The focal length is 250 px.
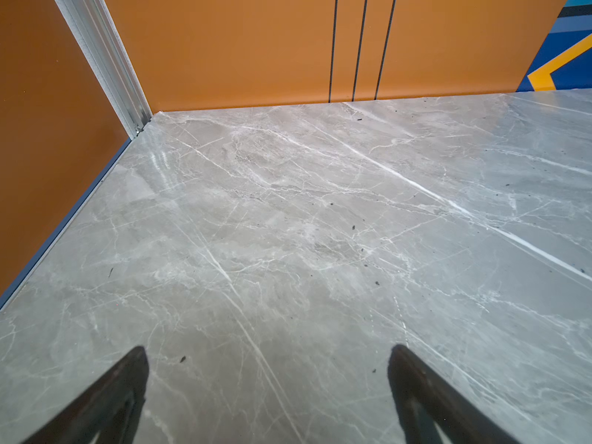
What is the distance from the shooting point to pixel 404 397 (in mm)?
90

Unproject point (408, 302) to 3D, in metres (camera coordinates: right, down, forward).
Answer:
(0.080, 0.054, 0.188)

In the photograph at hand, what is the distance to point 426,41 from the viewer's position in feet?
1.196

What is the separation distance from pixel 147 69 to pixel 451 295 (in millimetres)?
497

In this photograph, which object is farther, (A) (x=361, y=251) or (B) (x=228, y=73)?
(B) (x=228, y=73)

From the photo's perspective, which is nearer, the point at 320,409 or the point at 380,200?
the point at 320,409

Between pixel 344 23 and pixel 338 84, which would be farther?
pixel 338 84

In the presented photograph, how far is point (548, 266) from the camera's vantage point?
0.669 ft

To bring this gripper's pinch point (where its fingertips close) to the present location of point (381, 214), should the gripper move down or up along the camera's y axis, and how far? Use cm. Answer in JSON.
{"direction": "up", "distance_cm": 5.6}

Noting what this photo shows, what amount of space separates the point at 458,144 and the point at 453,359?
0.234 metres

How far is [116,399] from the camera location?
70 millimetres

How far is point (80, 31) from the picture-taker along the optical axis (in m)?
0.320

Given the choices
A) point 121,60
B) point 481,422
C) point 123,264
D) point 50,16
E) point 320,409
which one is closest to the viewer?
point 481,422

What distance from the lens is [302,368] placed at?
6.34 inches

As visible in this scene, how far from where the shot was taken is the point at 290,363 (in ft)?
0.533

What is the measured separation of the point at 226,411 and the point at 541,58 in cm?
55.2

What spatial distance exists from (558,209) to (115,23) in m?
0.572

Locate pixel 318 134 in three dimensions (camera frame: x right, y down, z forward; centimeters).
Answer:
(2.8, -10.9, 33.4)

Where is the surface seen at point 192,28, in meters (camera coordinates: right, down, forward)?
(-0.153, -0.266, 0.348)

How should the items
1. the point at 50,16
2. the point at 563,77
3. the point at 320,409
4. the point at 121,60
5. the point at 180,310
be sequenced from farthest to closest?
the point at 563,77
the point at 121,60
the point at 50,16
the point at 180,310
the point at 320,409

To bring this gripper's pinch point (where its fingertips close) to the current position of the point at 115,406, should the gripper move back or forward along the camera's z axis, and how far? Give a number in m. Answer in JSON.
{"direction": "back", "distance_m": 0.025}

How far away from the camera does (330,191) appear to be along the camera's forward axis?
263 millimetres

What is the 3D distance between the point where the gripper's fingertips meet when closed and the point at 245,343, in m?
0.085

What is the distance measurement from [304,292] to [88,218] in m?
0.244

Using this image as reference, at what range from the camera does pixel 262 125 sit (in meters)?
0.356

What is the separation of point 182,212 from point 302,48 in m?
0.290

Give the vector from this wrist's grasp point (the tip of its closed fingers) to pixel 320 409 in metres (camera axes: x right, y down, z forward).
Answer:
(0.024, 0.052, 0.054)
